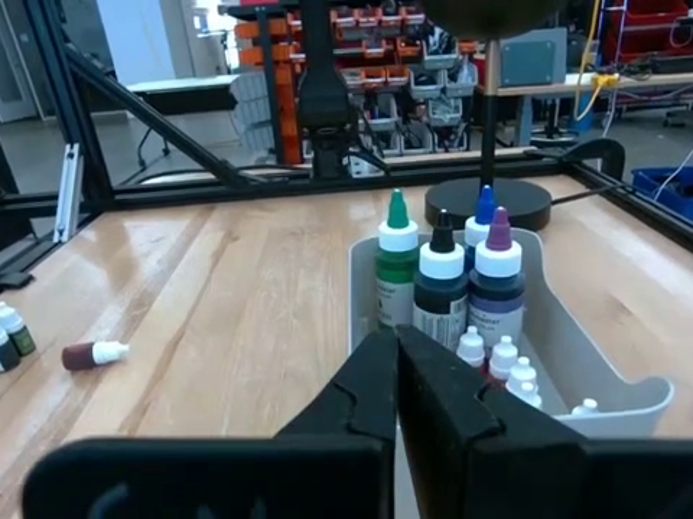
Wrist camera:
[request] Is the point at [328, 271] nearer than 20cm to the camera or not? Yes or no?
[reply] No
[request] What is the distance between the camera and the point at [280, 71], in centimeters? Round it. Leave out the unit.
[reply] 229
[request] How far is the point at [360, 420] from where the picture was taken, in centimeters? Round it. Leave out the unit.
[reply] 6
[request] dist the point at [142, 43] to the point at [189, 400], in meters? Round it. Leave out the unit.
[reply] 4.83
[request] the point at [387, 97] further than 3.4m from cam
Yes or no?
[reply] No
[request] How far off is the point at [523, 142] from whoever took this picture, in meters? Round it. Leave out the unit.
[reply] 2.43
